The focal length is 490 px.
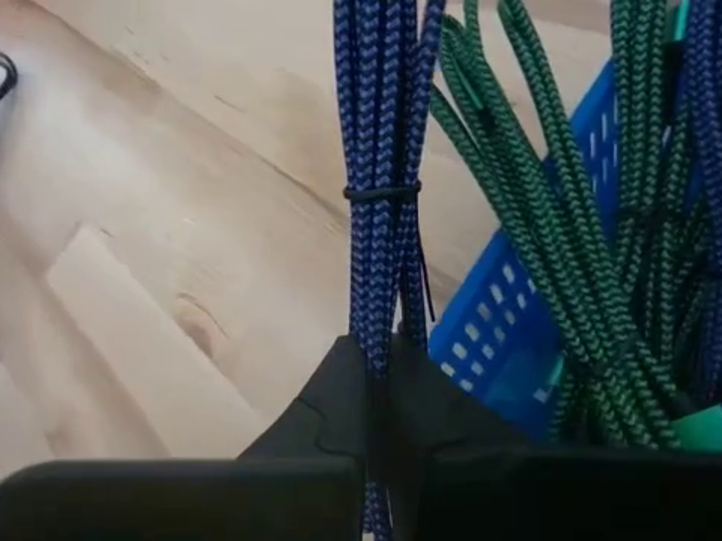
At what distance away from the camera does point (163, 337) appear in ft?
0.764

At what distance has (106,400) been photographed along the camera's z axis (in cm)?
23.2

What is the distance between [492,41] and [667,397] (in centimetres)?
17.3

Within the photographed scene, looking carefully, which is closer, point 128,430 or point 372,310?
point 372,310

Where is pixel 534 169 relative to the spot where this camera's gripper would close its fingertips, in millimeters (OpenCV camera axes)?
(41, -44, 12)

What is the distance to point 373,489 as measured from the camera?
0.090m

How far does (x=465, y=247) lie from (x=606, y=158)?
6.8 centimetres

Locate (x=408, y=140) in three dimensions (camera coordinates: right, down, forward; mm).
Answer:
(9, -25, 93)

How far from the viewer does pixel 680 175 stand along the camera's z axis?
4.58 inches

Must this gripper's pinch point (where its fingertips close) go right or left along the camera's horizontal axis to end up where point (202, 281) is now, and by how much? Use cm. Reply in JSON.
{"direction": "left", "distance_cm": 7.9}

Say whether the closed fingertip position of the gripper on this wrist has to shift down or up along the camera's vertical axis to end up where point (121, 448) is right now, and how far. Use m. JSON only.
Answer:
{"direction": "down", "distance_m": 0.066}

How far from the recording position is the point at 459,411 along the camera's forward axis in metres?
0.072

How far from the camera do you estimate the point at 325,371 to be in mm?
84

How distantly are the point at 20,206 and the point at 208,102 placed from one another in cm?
14.8

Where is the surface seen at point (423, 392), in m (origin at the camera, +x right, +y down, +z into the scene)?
(0.010, 0.019, 0.077)

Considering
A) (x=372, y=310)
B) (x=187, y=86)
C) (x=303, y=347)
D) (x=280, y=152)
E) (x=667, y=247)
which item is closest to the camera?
(x=372, y=310)

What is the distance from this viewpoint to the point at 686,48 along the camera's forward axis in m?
0.112

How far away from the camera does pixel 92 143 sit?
29.3cm

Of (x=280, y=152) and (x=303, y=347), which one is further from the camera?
(x=280, y=152)

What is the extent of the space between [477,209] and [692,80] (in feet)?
0.317

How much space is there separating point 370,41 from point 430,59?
0.012m

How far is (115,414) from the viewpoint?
0.228 m

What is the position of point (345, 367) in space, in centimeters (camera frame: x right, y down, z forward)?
(-0.3, 1.7, 8.6)

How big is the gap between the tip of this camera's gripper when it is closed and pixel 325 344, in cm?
9.8

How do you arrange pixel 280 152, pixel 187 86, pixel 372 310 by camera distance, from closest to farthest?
pixel 372 310 < pixel 280 152 < pixel 187 86

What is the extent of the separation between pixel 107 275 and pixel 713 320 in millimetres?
260
